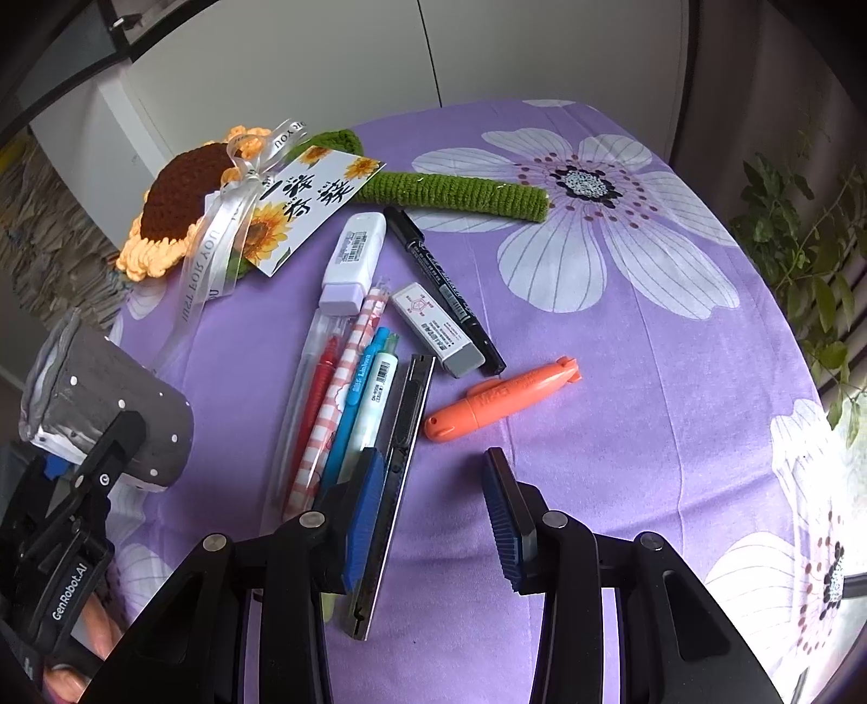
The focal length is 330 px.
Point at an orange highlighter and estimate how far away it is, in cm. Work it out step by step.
Position in the image: (495, 399)
Edges: (424, 431), (576, 361)
Size in the image = sqrt((576 - 424)**2 + (431 - 361)**2) = 167 px
Real size ~ 6.8 cm
Distance = focal length * real size / size in the image = 330 * 6.8 / 167 = 13.4 cm
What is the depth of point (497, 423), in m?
0.134
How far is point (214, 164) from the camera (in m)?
0.216
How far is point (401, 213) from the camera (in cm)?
20.2
